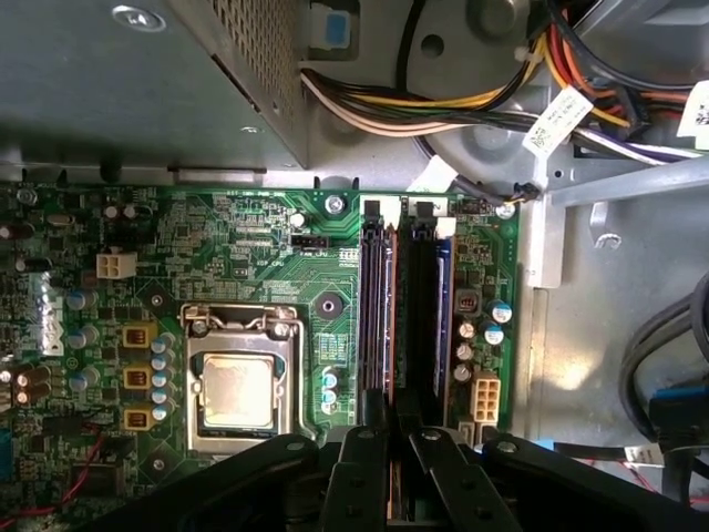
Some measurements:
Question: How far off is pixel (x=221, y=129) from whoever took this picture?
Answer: 11.8 cm

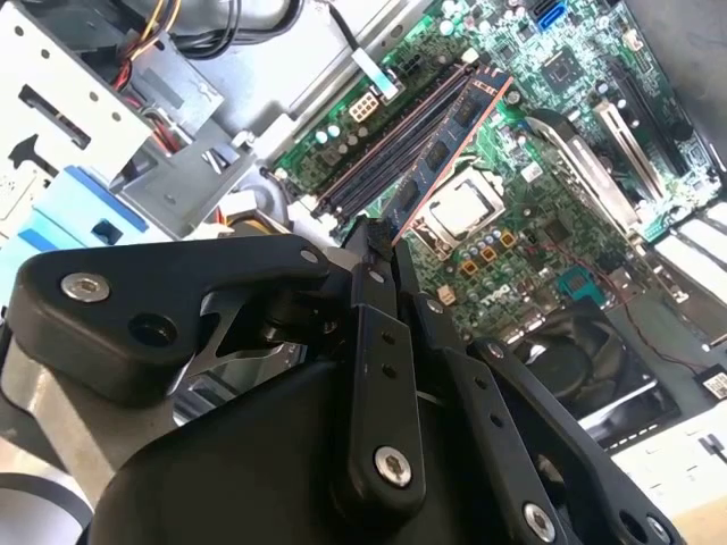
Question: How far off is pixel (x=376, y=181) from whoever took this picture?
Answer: 32.9 cm

